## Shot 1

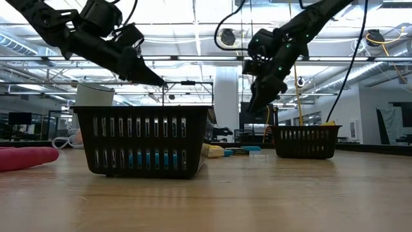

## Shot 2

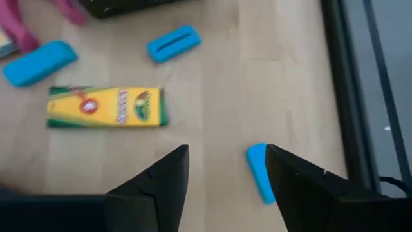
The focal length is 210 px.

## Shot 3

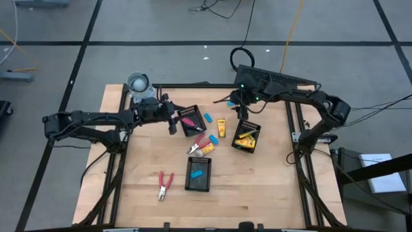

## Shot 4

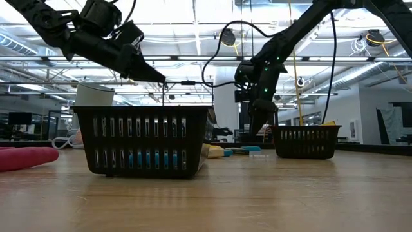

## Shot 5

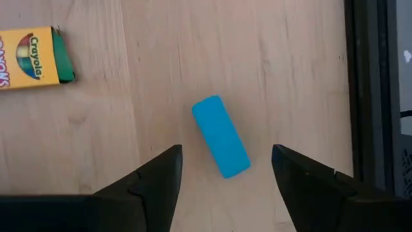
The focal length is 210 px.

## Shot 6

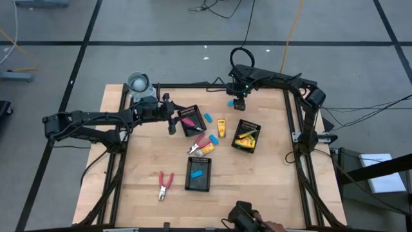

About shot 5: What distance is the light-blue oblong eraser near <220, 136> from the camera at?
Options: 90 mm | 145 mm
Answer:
145 mm
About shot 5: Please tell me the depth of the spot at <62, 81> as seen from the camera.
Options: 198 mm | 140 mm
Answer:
140 mm
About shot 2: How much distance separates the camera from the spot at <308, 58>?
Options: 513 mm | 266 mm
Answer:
266 mm
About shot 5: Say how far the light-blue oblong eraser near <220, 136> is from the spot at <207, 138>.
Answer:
9 mm
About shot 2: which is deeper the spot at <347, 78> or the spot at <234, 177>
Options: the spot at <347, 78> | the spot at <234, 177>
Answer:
the spot at <347, 78>
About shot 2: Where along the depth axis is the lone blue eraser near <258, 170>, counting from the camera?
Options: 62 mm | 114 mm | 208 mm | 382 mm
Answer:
208 mm
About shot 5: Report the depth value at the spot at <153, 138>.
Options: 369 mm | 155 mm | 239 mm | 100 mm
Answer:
155 mm
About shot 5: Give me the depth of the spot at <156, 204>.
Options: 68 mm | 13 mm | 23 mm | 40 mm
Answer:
68 mm
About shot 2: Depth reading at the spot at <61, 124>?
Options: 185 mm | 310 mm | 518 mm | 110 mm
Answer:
185 mm
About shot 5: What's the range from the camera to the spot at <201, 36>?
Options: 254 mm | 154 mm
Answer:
154 mm
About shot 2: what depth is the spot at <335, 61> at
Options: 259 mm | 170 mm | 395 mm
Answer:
259 mm
